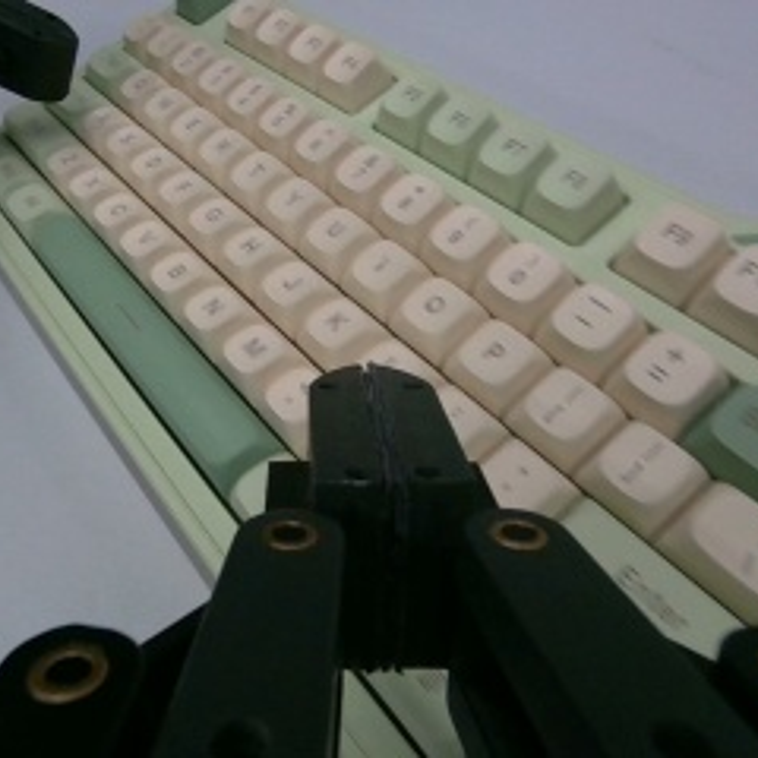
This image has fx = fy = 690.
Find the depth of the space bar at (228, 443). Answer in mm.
About 155 mm
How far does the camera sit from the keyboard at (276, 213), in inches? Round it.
About 8 in
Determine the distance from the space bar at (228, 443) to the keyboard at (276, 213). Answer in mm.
About 71 mm
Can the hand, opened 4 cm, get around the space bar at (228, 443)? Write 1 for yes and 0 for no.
1
